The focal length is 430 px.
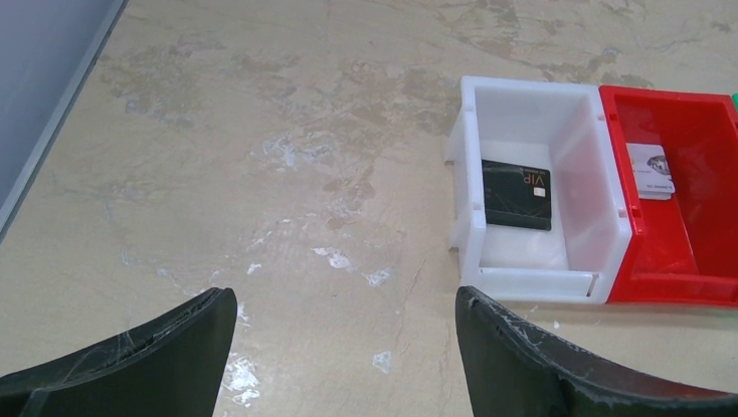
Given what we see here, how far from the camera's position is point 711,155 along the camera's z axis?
1.257ft

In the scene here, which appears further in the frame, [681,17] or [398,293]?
[681,17]

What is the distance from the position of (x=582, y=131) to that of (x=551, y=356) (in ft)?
1.114

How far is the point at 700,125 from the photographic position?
1.297 feet

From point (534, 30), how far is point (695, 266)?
30.7 cm

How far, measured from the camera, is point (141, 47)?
1.524ft

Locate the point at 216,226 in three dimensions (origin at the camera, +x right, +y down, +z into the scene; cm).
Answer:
(-13.5, 1.6, 38.1)

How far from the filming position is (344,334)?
34.8 centimetres

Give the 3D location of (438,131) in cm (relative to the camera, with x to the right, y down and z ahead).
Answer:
(7.0, -7.8, 44.1)

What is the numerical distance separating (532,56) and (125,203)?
0.451 meters

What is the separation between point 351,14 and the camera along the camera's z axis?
0.505 meters

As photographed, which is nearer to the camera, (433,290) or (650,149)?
(433,290)

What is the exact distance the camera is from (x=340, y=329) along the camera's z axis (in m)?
0.350

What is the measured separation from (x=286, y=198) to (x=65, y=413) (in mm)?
339

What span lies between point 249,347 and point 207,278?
0.226 feet

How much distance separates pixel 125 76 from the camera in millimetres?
446

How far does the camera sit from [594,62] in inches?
19.53

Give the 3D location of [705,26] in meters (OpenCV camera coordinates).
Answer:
(0.411, -0.222, 0.534)

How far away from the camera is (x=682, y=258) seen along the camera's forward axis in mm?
391

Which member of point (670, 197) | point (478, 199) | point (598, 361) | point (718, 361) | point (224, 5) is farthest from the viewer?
point (224, 5)

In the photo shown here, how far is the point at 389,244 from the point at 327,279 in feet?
0.208

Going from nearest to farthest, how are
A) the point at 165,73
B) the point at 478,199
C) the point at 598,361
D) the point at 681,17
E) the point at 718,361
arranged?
the point at 598,361 → the point at 478,199 → the point at 718,361 → the point at 165,73 → the point at 681,17

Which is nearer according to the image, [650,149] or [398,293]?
[398,293]
